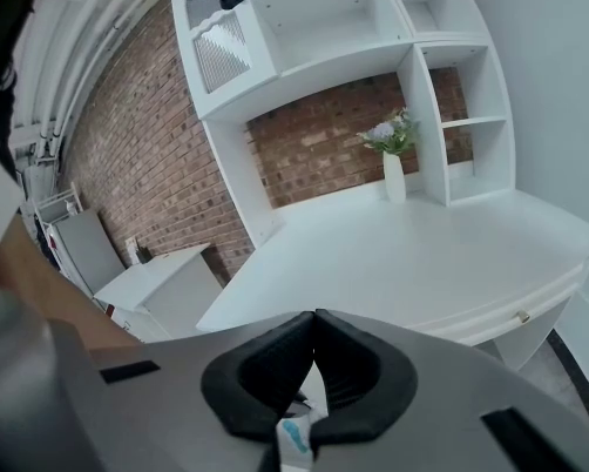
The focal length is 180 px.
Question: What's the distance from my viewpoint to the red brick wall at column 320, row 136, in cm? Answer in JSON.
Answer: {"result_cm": 69.5}

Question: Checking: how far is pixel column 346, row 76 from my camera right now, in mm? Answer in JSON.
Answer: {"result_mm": 467}

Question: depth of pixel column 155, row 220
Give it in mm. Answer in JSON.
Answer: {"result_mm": 1204}

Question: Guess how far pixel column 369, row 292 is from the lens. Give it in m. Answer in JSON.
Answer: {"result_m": 0.309}

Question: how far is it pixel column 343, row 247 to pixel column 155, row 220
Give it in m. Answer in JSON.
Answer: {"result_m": 1.420}

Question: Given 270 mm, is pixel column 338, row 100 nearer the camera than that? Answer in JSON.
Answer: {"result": false}

